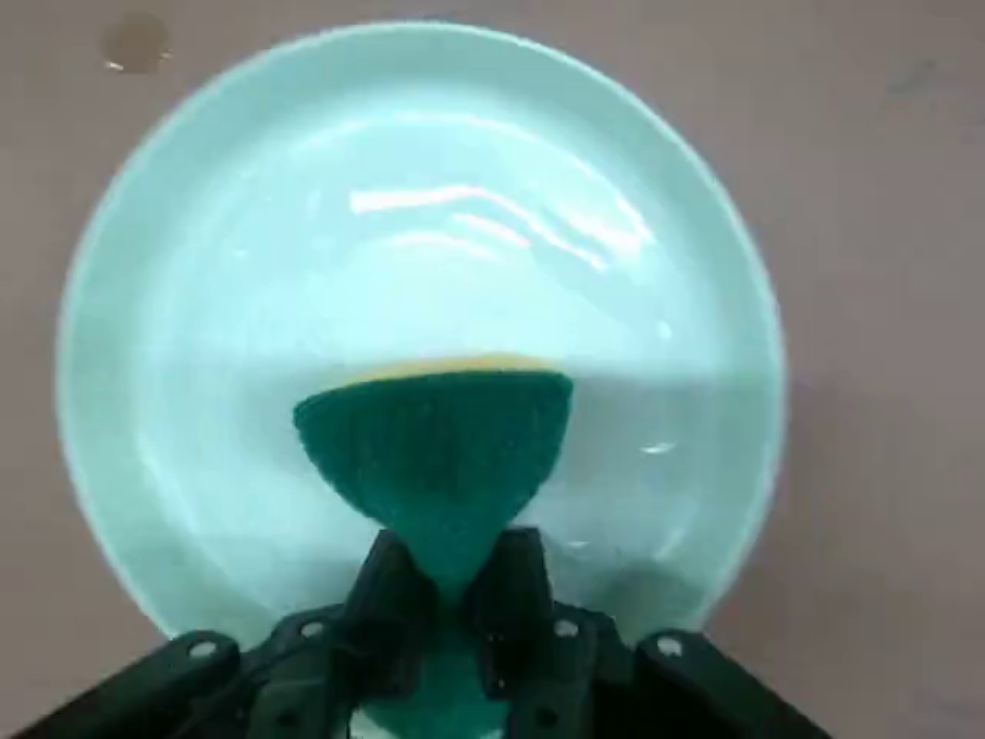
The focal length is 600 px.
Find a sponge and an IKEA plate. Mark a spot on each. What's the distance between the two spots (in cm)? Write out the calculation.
Sponge: at (436, 441), depth ≈ 13.0 cm
IKEA plate: at (139, 307), depth ≈ 16.2 cm
Offset in the image plane ≈ 9.1 cm
Depth offset = 16.2 - 13.0 = 3.2 cm
Total distance = sqrt(offset in the image plane^2 + depth offset^2) = sqrt(9.1^2 + 3.2^2) = 9.6 cm
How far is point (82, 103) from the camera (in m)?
0.166
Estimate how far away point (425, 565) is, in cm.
12.8
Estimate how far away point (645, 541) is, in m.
0.159
